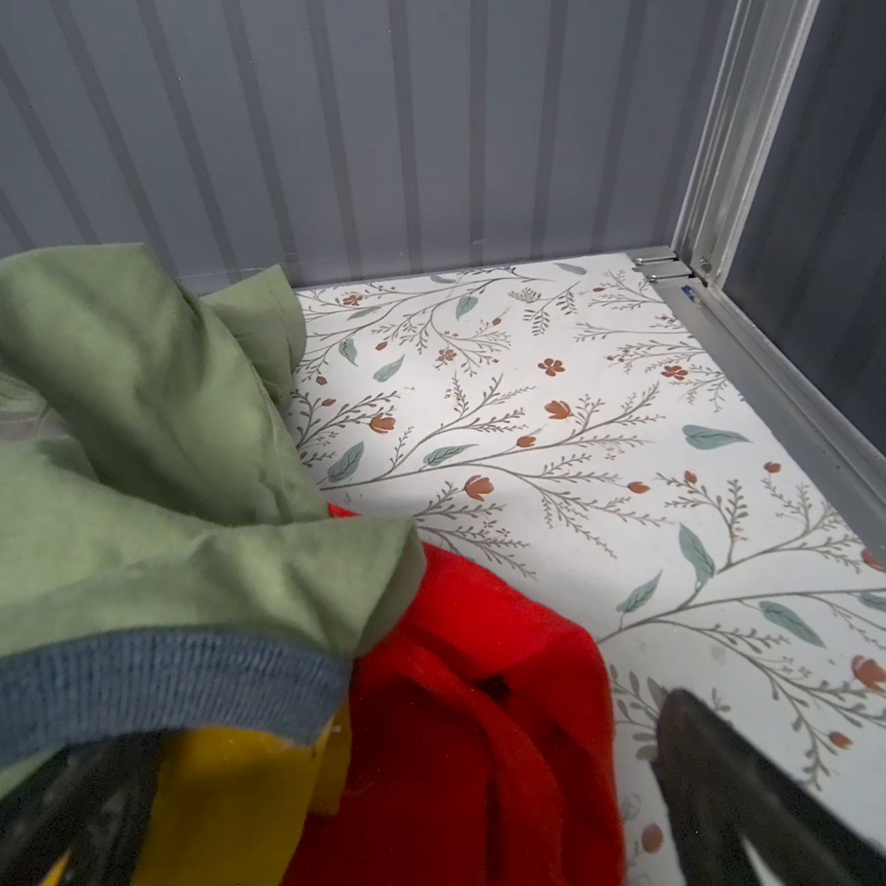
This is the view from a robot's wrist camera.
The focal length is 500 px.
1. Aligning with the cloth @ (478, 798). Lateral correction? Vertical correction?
The horizontal and vertical correction to target the cloth @ (478, 798) is 19 mm to the right and 52 mm down.
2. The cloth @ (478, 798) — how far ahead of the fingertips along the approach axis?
Along where the gripper points, the separation between its tips and the cloth @ (478, 798) is 14 mm.
